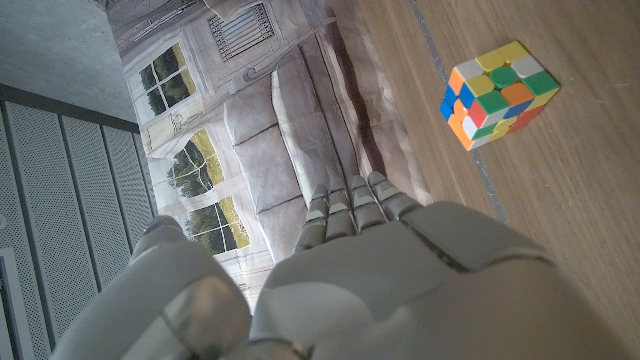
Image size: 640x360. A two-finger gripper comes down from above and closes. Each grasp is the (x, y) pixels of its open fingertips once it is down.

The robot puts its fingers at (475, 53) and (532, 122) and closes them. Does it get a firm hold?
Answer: Yes

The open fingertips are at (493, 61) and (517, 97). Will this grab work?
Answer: No

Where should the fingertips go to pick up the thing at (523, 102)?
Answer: [[487, 43], [507, 146]]

